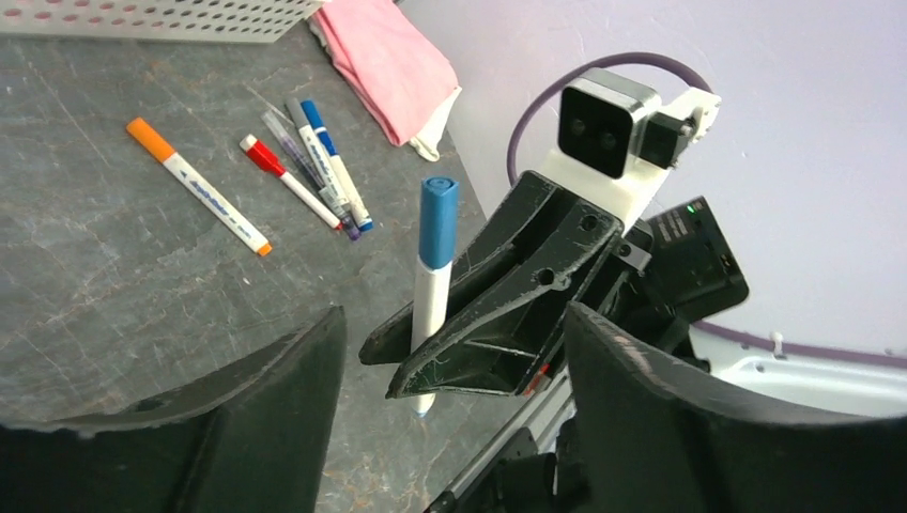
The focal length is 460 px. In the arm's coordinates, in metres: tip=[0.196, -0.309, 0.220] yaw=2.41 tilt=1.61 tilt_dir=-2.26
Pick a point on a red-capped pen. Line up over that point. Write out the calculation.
Red-capped pen: pixel (288, 180)
Where the gripper would land: (143, 459)
Error right in the image: about 0.011 m
Error up in the image: about 0.237 m
Image right, in the arm's axes = (cos(yaw), sin(yaw)) = (cos(2.41), sin(2.41)) = (-0.744, 0.668)
Image up, in the arm's axes = (-sin(yaw), cos(yaw)) = (-0.668, -0.744)
Move = error right * image right + error up * image up = 0.011 * (-0.744, 0.668) + 0.237 * (-0.668, -0.744) = (-0.167, -0.169) m
New position = tip + move = (0.196, -0.309) + (-0.167, -0.169) = (0.029, -0.478) m
Distance to move = sqrt((-0.167)^2 + (-0.169)^2) = 0.238 m
Lined up before moving (within 0.02 m)? 0.238 >= 0.02, so no
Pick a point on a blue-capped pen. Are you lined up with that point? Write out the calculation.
Blue-capped pen: pixel (338, 169)
Where the gripper would land: (143, 459)
Error right in the image: about 0.051 m
Error up in the image: about 0.289 m
Image right, in the arm's axes = (cos(yaw), sin(yaw)) = (cos(2.41), sin(2.41)) = (-0.744, 0.668)
Image up, in the arm's axes = (-sin(yaw), cos(yaw)) = (-0.668, -0.744)
Move = error right * image right + error up * image up = 0.051 * (-0.744, 0.668) + 0.289 * (-0.668, -0.744) = (-0.231, -0.181) m
New position = tip + move = (0.196, -0.309) + (-0.231, -0.181) = (-0.035, -0.490) m
Distance to move = sqrt((-0.231)^2 + (-0.181)^2) = 0.293 m
Lined up (within 0.02 m)? 0.293 >= 0.02, so no
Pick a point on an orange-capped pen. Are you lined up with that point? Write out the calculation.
Orange-capped pen: pixel (197, 187)
Where the gripper would land: (143, 459)
Error right in the image: about -0.047 m (measured in the arm's xy plane; from this camera angle, the point appears right of the landing spot)
Error up in the image: about 0.172 m
Image right, in the arm's axes = (cos(yaw), sin(yaw)) = (cos(2.41), sin(2.41)) = (-0.744, 0.668)
Image up, in the arm's axes = (-sin(yaw), cos(yaw)) = (-0.668, -0.744)
Move = error right * image right + error up * image up = -0.047 * (-0.744, 0.668) + 0.172 * (-0.668, -0.744) = (-0.080, -0.159) m
New position = tip + move = (0.196, -0.309) + (-0.080, -0.159) = (0.116, -0.468) m
Distance to move = sqrt((-0.080)^2 + (-0.159)^2) = 0.178 m
Lined up (within 0.02 m)? 0.178 >= 0.02, so no
